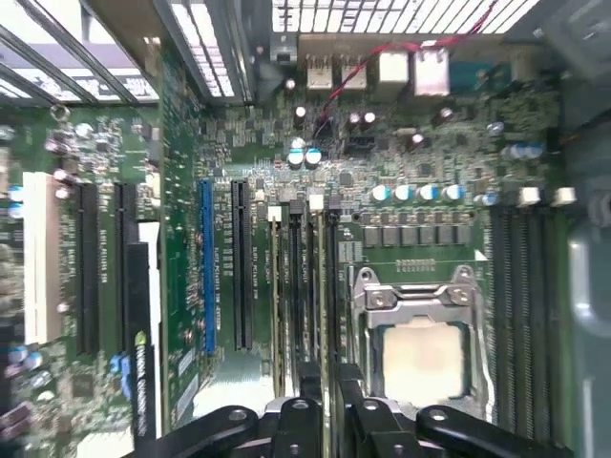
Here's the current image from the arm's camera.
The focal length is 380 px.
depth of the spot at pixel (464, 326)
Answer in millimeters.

~207 millimeters.

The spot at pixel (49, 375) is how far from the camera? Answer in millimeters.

~199 millimeters.

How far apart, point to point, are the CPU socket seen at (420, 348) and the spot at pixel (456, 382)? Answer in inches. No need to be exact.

~1 inch.

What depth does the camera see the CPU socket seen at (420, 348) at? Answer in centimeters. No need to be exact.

~20 centimeters.

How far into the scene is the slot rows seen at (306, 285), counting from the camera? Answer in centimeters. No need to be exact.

~21 centimeters.

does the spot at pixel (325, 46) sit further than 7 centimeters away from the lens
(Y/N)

Y.

